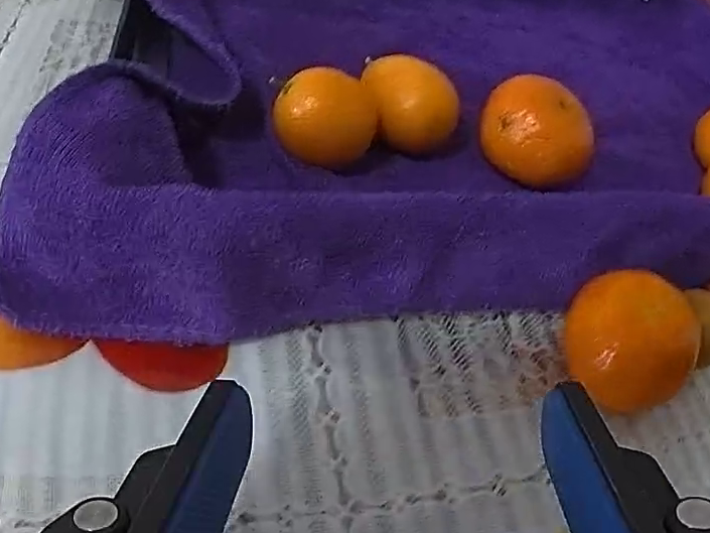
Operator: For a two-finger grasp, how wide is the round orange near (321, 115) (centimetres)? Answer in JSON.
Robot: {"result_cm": 3.3}
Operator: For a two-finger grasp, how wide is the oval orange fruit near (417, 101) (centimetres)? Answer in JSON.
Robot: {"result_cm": 2.8}
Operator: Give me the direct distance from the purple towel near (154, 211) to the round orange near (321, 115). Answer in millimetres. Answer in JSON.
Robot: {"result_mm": 69}
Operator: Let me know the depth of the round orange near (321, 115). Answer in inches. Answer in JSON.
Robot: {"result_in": 7.4}
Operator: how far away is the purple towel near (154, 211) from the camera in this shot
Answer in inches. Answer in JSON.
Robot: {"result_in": 5.3}
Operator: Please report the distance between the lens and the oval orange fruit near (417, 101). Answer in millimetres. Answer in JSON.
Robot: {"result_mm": 203}
